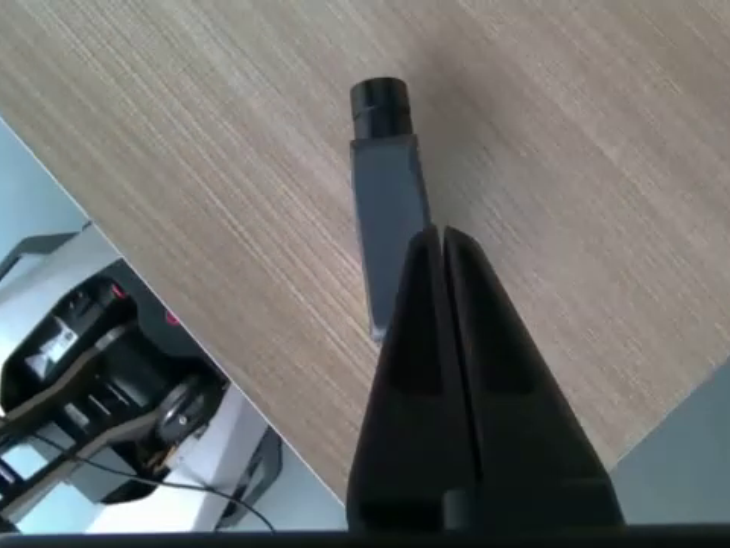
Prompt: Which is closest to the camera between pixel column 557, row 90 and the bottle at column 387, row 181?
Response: The bottle at column 387, row 181 is closer.

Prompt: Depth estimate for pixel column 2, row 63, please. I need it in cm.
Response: It's 31.9 cm away.

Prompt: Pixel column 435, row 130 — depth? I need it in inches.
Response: Maybe 11.5 in.

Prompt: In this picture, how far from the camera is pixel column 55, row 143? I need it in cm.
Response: I'd say 31.3 cm.

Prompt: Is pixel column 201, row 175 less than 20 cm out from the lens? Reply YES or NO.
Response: NO

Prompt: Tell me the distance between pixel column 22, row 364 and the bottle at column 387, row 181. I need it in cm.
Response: Estimated: 87.4 cm.

